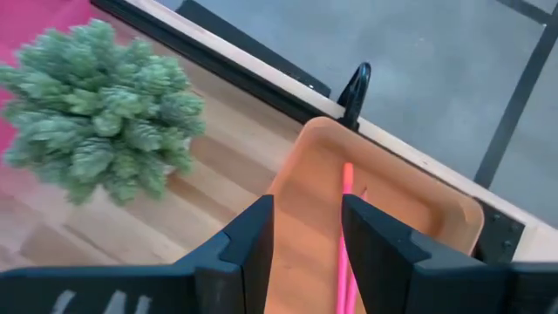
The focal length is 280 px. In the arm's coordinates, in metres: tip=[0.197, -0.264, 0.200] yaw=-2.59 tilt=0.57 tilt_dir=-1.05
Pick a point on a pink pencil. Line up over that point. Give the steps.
Pink pencil: at (342, 274)
Where the gripper would land: (290, 214)
Error right in the image ≈ 0.054 m
Error up in the image ≈ -0.064 m
Image right, in the arm's axes = (cos(yaw), sin(yaw)) = (cos(-2.59), sin(-2.59)) = (-0.852, -0.524)
Image up, in the arm's axes = (-sin(yaw), cos(yaw)) = (0.524, -0.852)
Move = error right * image right + error up * image up = 0.054 * (-0.852, -0.524) + (-0.064) * (0.524, -0.852) = (-0.080, 0.026) m
Goal = tip + move = (0.197, -0.264) + (-0.080, 0.026) = (0.117, -0.238) m
Distance to move = sqrt((-0.080)^2 + 0.026^2) = 0.084 m
Already lined up (within 0.02 m)? 0.084 >= 0.02, so no
